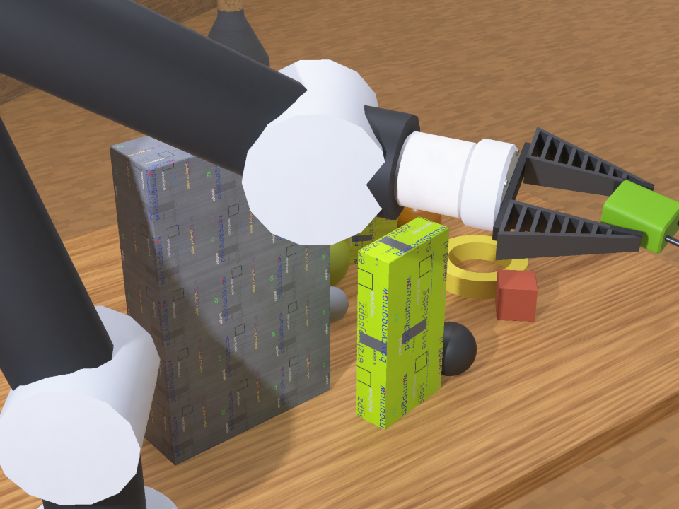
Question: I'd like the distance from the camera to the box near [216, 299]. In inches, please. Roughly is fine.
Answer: 39

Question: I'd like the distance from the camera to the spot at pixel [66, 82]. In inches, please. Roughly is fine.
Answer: 29

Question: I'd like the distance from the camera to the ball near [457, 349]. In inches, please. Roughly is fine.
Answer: 45

